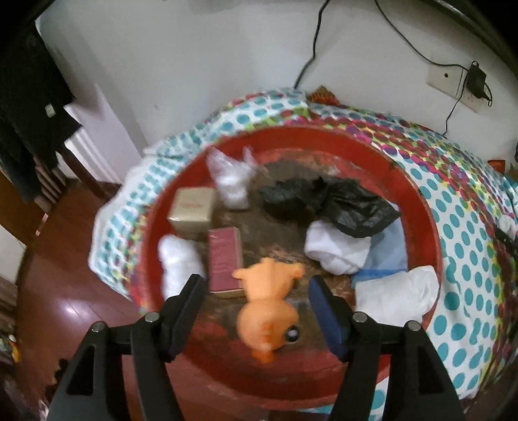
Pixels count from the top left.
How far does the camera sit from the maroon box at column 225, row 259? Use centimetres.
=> From the lens, the maroon box at column 225, row 259 is about 17.8 centimetres away.
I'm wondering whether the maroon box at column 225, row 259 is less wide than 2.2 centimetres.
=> Nope.
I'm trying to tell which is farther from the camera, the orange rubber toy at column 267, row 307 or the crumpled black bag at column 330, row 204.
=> Of the orange rubber toy at column 267, row 307 and the crumpled black bag at column 330, row 204, the one sitting further away is the crumpled black bag.
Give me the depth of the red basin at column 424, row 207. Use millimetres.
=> Along the camera's viewing axis, the red basin at column 424, row 207 is 165 millimetres out.
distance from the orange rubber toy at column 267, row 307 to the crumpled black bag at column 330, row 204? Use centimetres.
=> The distance separating the orange rubber toy at column 267, row 307 and the crumpled black bag at column 330, row 204 is roughly 9.6 centimetres.
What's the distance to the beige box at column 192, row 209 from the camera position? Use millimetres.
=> Measured from the camera, the beige box at column 192, row 209 is 193 millimetres away.
